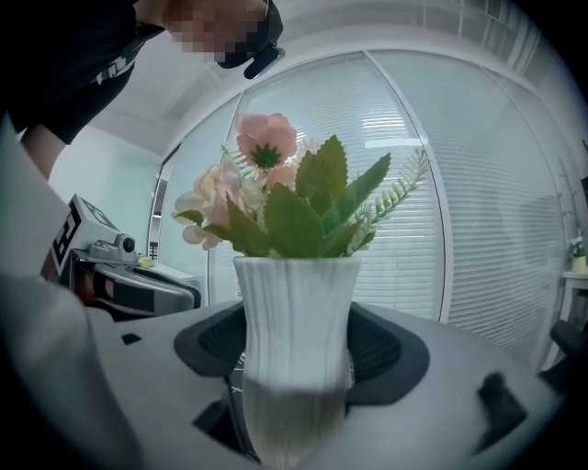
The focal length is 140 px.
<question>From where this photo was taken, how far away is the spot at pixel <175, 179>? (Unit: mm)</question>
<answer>1193 mm</answer>
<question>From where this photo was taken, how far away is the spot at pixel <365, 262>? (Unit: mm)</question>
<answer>449 mm</answer>
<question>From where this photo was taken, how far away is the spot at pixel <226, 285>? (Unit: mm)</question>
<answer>687 mm</answer>
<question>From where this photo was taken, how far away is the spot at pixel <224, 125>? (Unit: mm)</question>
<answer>920 mm</answer>
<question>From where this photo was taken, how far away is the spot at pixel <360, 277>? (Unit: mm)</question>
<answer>451 mm</answer>
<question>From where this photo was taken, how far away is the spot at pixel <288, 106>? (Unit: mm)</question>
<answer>689 mm</answer>
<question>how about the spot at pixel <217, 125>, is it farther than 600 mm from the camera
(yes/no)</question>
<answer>Yes</answer>
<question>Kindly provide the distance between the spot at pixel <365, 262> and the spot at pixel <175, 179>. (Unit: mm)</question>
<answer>1861 mm</answer>
